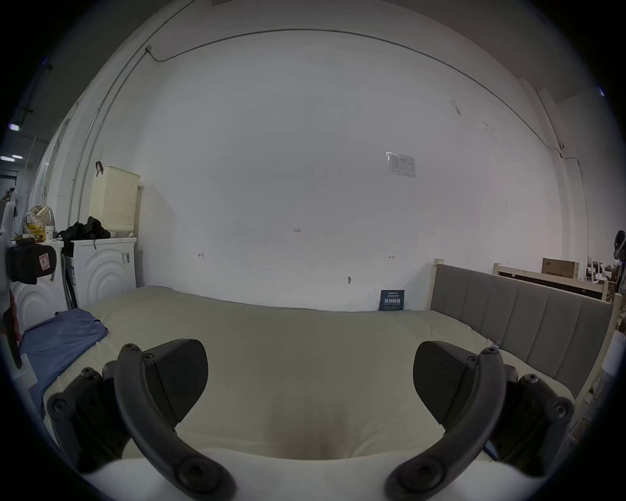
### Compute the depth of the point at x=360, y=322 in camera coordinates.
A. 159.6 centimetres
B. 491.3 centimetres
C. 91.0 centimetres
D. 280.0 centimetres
C. 91.0 centimetres

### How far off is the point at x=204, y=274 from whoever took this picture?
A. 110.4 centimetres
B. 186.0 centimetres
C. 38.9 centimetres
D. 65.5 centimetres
A. 110.4 centimetres

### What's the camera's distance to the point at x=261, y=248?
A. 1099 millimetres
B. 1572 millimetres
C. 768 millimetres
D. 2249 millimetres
A. 1099 millimetres

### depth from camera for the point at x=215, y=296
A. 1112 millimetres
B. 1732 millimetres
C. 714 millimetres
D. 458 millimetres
A. 1112 millimetres

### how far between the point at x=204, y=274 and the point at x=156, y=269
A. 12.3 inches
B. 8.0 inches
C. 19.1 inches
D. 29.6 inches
C. 19.1 inches

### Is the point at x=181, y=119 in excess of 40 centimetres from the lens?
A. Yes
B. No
A. Yes

